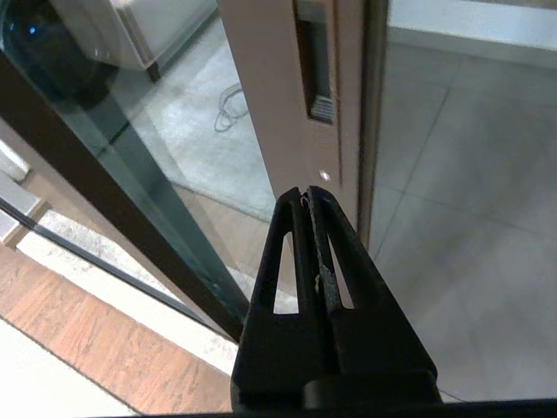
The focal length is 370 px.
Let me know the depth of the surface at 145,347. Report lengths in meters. 1.248 m.
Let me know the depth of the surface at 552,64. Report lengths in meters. 1.640 m.
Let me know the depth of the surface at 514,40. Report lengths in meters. 1.642 m.
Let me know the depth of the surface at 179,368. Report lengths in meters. 1.202 m.
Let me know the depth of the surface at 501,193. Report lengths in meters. 1.397 m.
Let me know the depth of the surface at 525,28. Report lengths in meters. 1.590 m.
